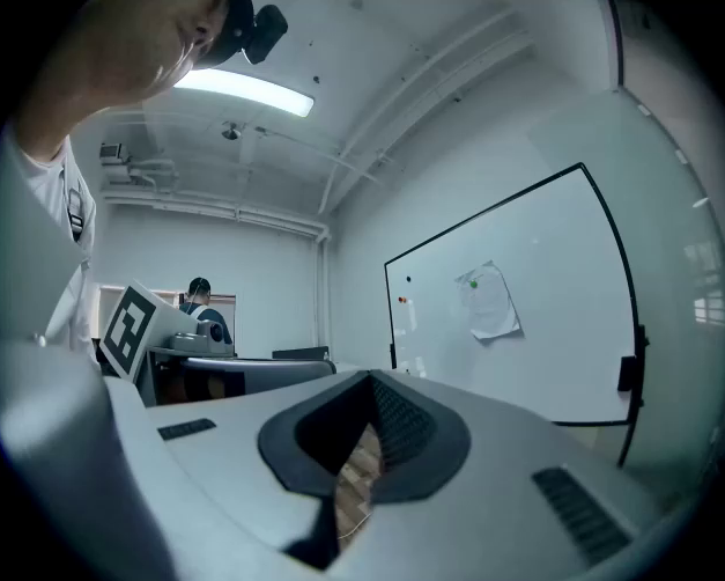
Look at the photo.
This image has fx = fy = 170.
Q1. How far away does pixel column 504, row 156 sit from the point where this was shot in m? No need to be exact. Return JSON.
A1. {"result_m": 1.0}

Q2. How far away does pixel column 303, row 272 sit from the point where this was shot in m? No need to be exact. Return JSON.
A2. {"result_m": 2.5}

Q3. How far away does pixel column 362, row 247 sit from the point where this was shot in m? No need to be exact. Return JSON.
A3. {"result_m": 2.4}

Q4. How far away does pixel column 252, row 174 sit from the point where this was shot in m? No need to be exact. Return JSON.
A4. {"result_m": 2.1}

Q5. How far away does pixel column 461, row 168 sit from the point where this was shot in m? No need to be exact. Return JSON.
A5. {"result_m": 1.3}

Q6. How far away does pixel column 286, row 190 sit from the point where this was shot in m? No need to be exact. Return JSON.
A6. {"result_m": 2.4}

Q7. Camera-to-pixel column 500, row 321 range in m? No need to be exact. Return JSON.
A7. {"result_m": 0.6}

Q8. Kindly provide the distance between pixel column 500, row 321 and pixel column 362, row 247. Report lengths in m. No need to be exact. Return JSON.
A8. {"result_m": 2.0}

